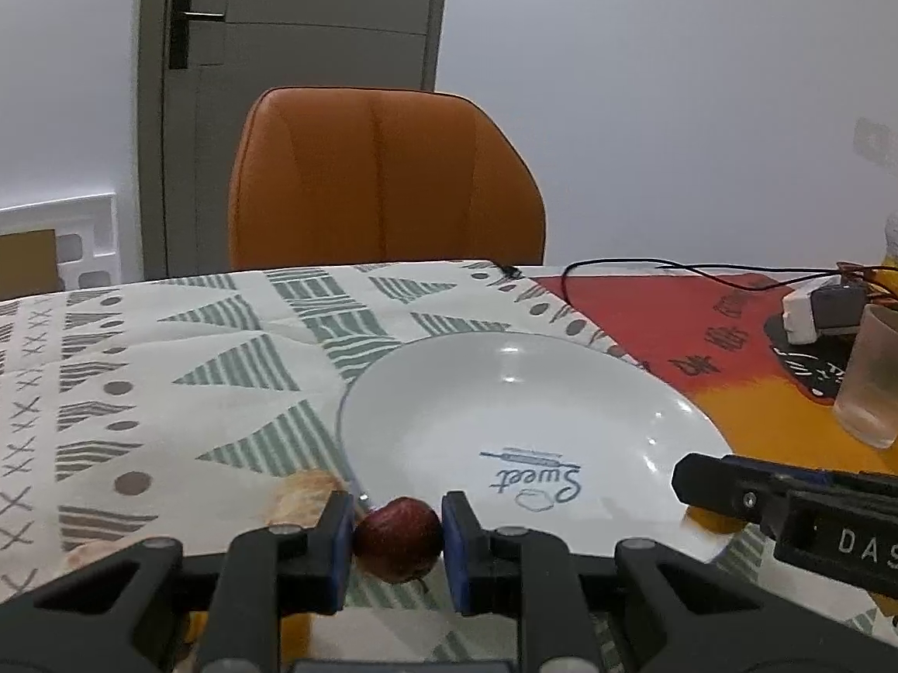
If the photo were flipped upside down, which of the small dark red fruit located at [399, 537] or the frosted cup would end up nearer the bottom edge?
The frosted cup
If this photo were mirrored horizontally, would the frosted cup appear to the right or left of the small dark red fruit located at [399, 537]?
Left
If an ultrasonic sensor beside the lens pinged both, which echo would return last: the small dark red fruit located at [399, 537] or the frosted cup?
The frosted cup
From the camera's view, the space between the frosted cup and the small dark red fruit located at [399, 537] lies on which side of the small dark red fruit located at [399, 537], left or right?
Right
